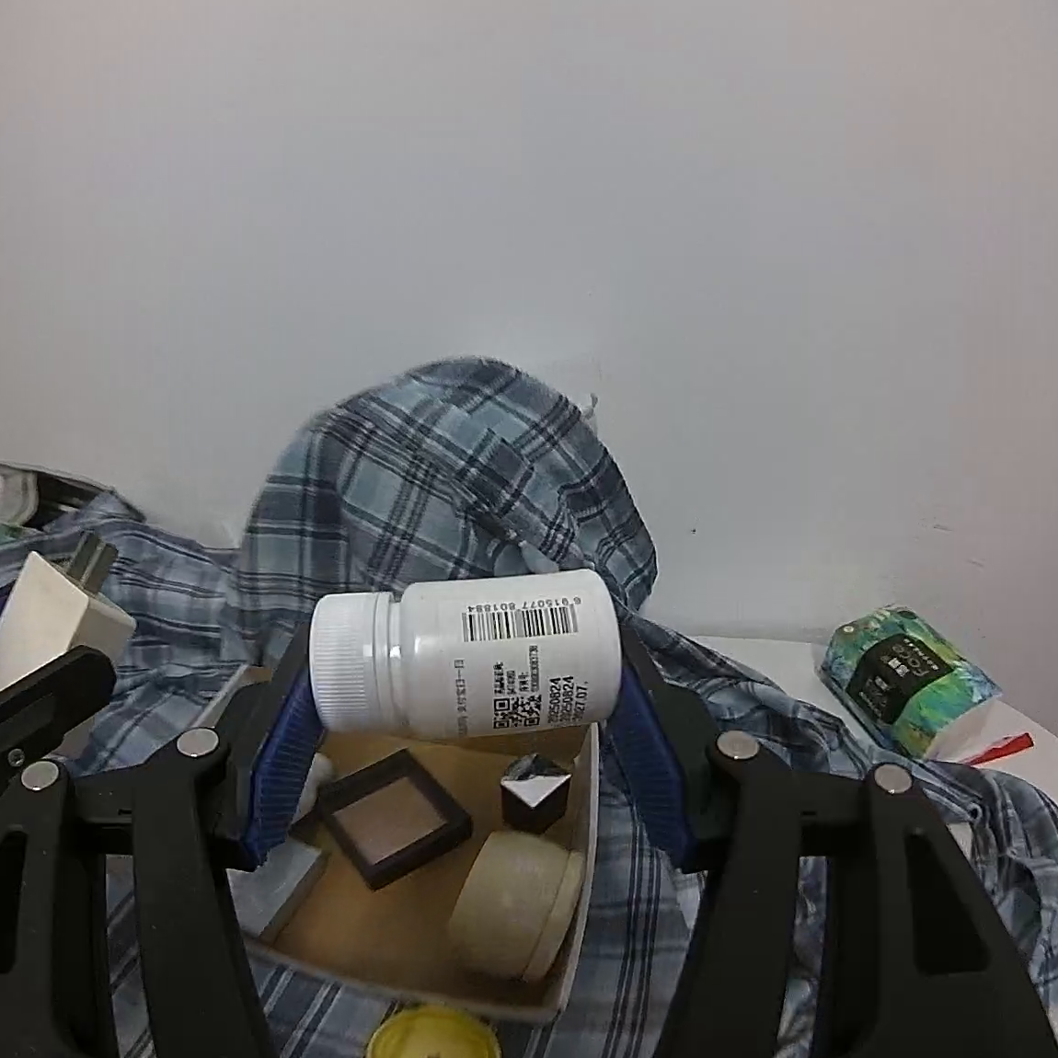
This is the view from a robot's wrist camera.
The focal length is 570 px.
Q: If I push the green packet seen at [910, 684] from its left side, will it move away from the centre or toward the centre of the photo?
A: away from the centre
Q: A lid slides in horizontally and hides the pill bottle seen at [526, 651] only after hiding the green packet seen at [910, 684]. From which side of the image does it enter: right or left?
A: right
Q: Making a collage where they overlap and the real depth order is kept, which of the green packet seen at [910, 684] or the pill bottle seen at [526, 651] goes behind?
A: the green packet
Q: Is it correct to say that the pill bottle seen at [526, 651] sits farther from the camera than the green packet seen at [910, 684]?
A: no
